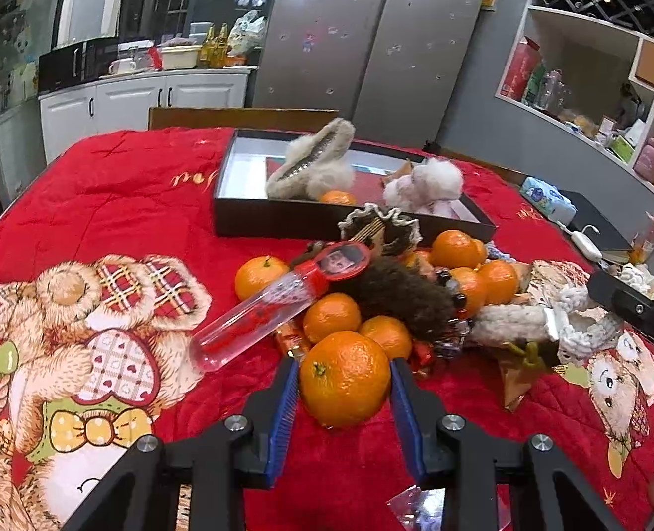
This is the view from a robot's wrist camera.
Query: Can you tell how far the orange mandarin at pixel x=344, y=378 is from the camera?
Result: 10.2 centimetres
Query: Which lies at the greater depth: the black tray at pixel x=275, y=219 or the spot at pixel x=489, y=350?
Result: The black tray at pixel x=275, y=219
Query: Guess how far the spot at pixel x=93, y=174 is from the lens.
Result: 30.9 centimetres
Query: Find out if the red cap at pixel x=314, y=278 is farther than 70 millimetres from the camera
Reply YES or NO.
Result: YES
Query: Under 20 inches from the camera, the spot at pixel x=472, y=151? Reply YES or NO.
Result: NO
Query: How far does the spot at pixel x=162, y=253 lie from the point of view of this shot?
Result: 23.0 centimetres
